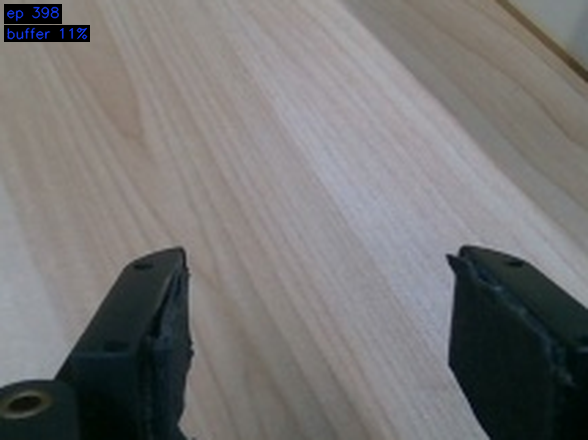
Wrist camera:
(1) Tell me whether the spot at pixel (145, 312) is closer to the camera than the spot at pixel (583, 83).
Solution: Yes.
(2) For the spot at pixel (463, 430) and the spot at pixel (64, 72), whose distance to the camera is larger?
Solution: spot at pixel (64, 72)
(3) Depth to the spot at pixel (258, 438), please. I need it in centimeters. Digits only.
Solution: 12.9
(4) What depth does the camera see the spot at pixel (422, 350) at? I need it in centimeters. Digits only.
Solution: 13.9
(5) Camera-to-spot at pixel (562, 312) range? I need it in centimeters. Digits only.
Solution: 7.6
